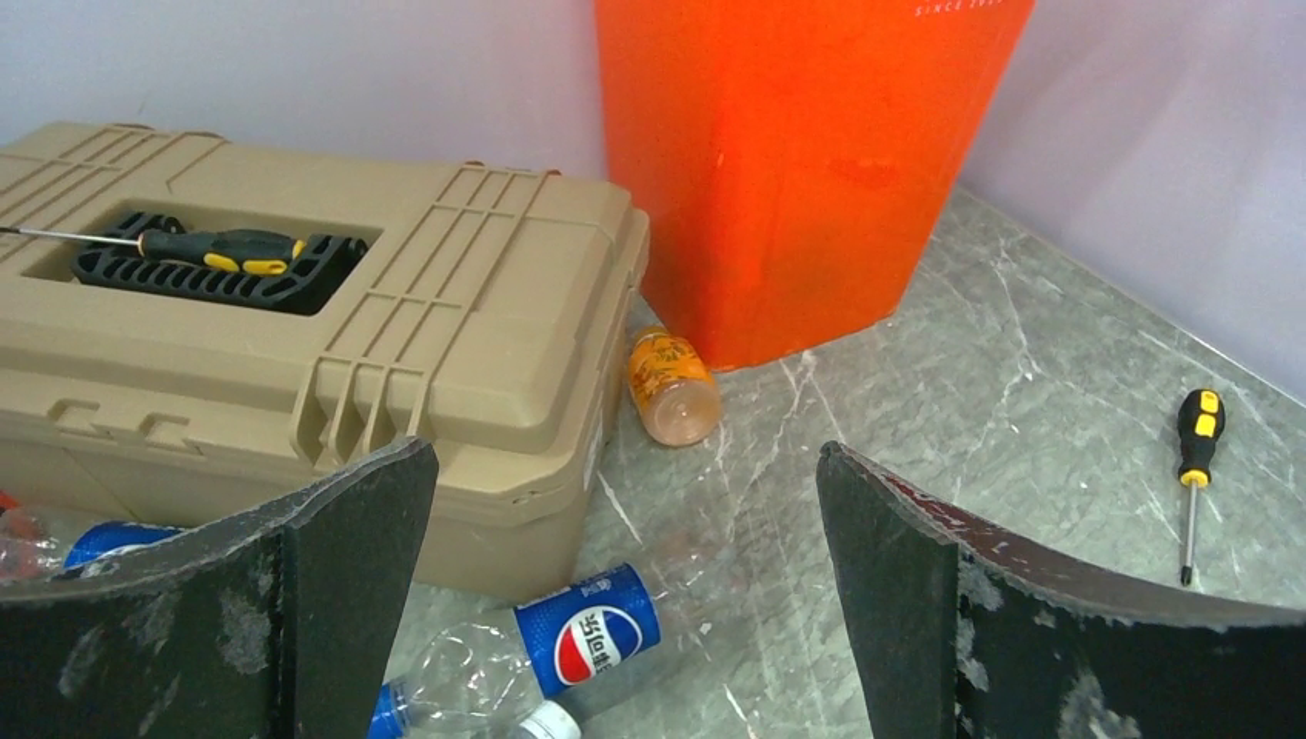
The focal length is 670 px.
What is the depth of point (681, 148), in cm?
49.9
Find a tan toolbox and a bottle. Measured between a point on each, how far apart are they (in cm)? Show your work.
Tan toolbox: pixel (188, 404), depth ≈ 32.3 cm
Bottle: pixel (673, 385), depth ≈ 49.9 cm
Offset across the image ≈ 24.4 cm
Depth offset = 49.9 - 32.3 = 17.6 cm
Straight-line distance = sqrt(offset across the image^2 + depth offset^2) = sqrt(24.4^2 + 17.6^2) = 30.1 cm
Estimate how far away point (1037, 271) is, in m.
0.73
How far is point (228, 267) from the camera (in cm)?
36.1
